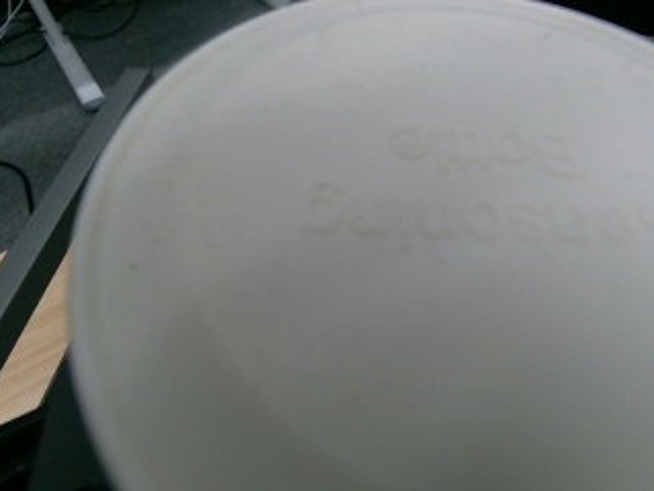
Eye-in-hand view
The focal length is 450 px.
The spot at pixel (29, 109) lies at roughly 1766 mm from the camera.
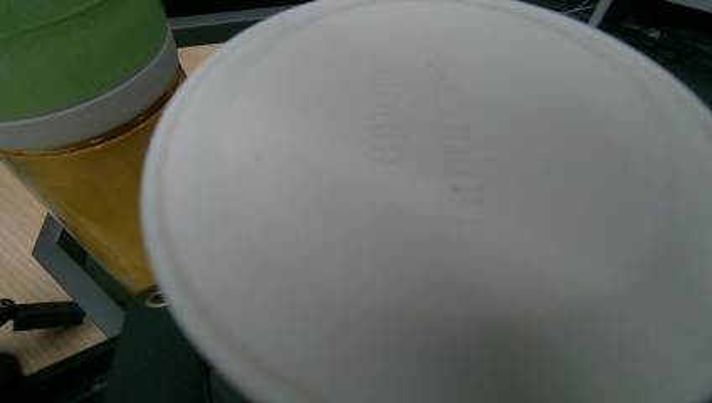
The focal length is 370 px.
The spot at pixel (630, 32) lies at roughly 1949 mm from the camera.
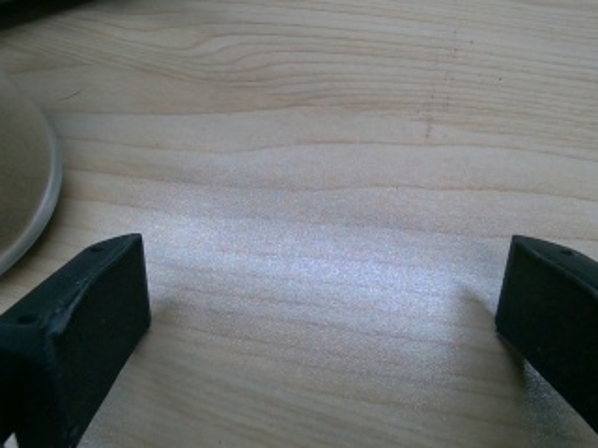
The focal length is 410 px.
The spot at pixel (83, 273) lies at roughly 75 mm from the camera.
